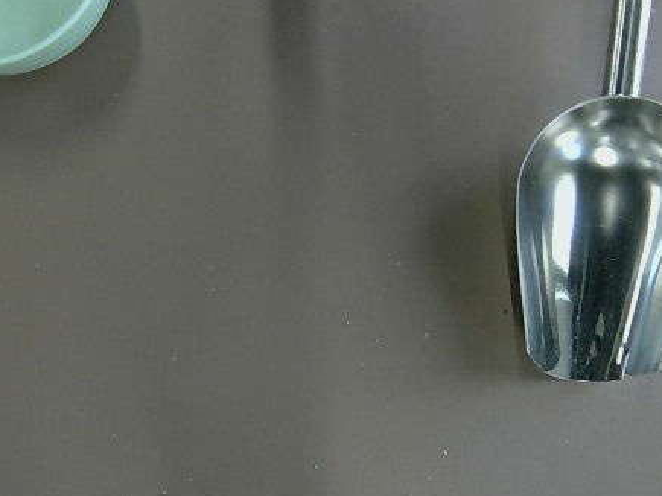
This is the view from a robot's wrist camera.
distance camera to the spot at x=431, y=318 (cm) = 38.9
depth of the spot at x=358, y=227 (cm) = 39.7
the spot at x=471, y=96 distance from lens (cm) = 40.2
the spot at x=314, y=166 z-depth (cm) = 40.3
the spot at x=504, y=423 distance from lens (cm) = 38.1
